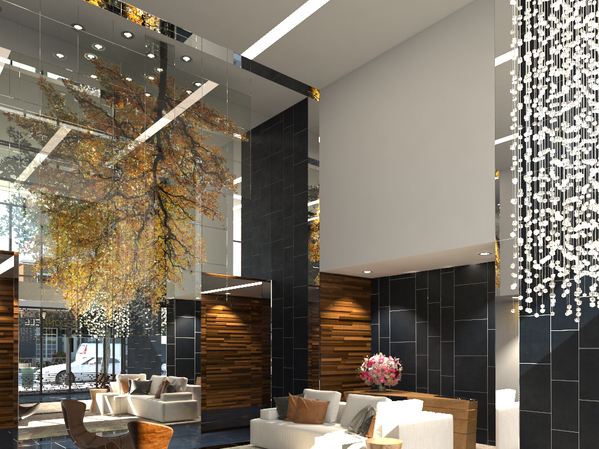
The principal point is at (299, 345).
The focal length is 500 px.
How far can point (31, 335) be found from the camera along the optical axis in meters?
7.01

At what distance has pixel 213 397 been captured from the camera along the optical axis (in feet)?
40.0

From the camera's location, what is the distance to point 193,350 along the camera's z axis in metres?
8.62

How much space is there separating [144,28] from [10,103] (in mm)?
2229

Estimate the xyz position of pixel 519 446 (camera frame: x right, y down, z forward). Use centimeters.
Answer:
(261, 120, 599)

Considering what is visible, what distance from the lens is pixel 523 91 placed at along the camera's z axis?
5964mm

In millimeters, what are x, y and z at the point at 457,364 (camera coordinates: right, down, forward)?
(2533, 303, 8076)

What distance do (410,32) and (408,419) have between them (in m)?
5.46

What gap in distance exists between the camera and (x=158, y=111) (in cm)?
725

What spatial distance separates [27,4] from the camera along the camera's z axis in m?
6.54

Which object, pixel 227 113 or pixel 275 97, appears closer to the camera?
pixel 227 113

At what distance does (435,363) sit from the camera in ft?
27.6

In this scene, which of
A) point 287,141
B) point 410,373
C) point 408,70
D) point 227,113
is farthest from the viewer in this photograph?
point 287,141

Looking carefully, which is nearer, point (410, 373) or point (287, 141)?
point (410, 373)

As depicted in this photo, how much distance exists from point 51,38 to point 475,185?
628cm

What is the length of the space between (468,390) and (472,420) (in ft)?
3.00

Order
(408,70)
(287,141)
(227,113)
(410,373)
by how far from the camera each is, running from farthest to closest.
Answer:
(287,141) > (410,373) > (227,113) > (408,70)

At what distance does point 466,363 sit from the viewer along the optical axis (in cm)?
796

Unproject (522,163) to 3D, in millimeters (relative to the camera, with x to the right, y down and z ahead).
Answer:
(2640, -2150, 5968)

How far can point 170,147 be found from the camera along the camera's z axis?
7.37 metres

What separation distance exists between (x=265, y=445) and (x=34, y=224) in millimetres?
4163

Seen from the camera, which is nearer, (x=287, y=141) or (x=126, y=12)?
(x=126, y=12)

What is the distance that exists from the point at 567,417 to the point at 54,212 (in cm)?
658
